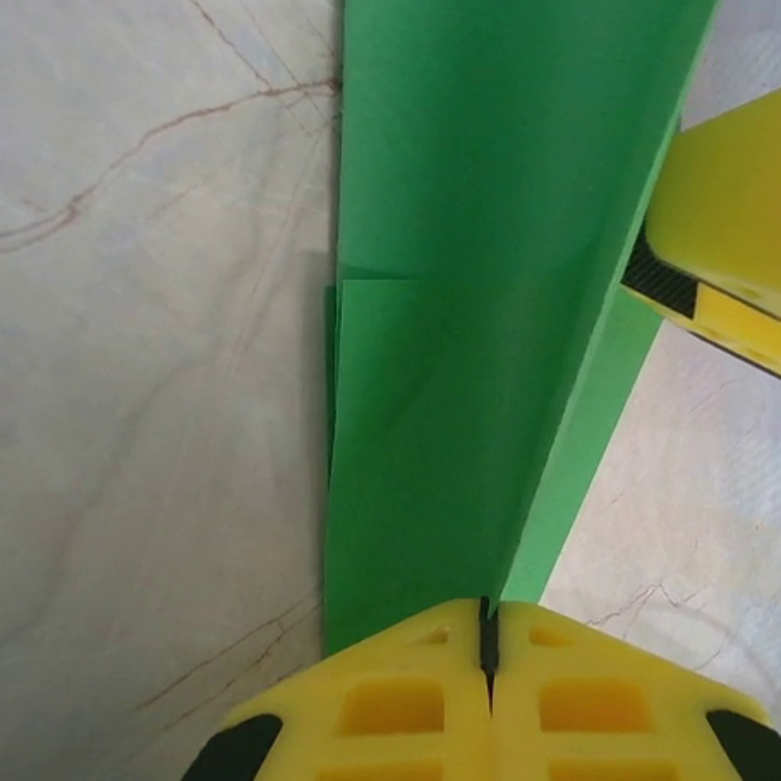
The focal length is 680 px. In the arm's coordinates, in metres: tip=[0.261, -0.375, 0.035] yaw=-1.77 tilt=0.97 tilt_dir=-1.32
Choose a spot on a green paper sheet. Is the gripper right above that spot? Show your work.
Green paper sheet: at (512, 107)
Spot straight below the gripper: (407, 611)
Gap right in the picture ≈ 0.005 m
Gap up in the picture ≈ 0.072 m
Picture right, in the arm's axes = (cos(yaw), sin(yaw)) = (cos(-1.77), sin(-1.77)) = (-0.198, -0.980)
Picture up, in the arm's axes = (-sin(yaw), cos(yaw)) = (0.980, -0.198)
Move = gap right × picture right + gap up × picture up = 0.005 × (-0.198, -0.980) + 0.072 × (0.980, -0.198) = (0.070, -0.019) m
Goal = tip + move = (0.261, -0.375) + (0.070, -0.019) = (0.331, -0.394) m
Distance to move = √(0.070² + (-0.019)²) = 0.073 m
Lined up (within 0.02 m)? 0.073 ≥ 0.02, so no
